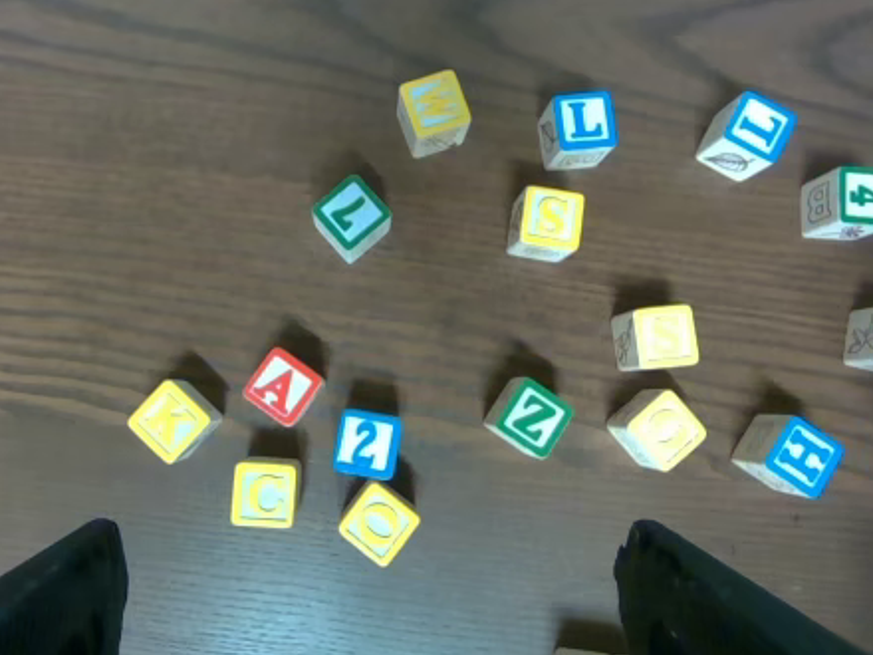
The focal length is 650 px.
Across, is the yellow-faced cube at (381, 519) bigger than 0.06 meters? no
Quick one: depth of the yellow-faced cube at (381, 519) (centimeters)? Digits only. 30.9
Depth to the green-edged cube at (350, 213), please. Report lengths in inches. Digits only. 12.8
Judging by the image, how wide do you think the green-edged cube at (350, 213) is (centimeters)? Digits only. 3.3
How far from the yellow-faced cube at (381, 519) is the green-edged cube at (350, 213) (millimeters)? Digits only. 151
